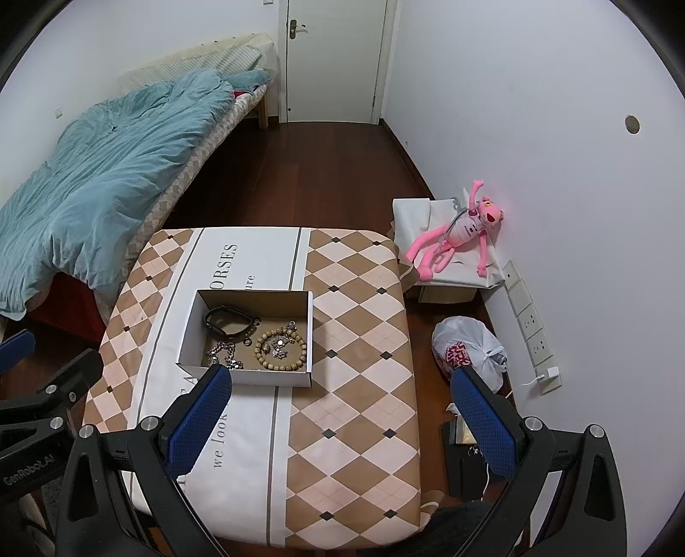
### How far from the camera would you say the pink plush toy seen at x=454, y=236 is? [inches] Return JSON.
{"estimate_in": 34.3}

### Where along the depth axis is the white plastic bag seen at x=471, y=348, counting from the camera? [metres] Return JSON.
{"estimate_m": 0.705}

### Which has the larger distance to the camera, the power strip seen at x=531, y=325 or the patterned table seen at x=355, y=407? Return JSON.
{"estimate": "power strip"}

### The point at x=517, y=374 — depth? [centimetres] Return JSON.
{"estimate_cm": 70.1}

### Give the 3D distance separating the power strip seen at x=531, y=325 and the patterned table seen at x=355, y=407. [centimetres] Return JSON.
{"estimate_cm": 64.1}

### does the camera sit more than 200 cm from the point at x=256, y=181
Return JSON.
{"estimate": false}

